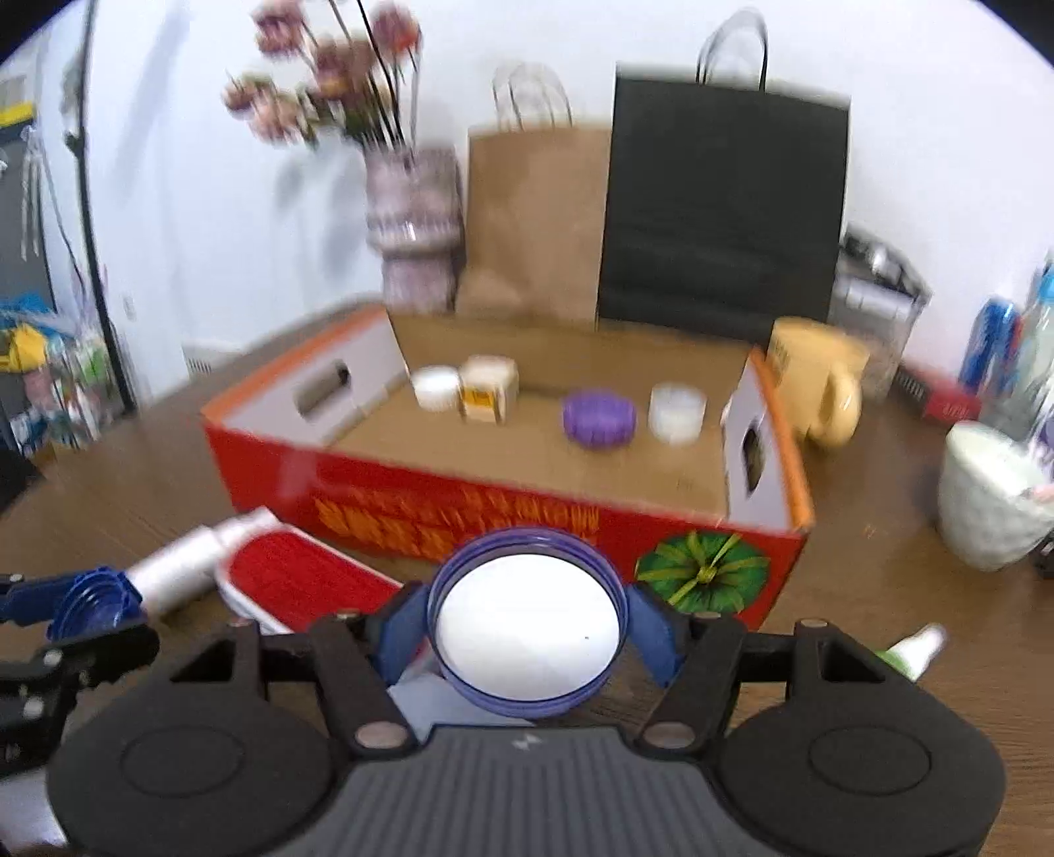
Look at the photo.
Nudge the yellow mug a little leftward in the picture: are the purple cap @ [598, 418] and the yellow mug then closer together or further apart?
closer together

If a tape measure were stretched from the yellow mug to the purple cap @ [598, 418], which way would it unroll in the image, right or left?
left

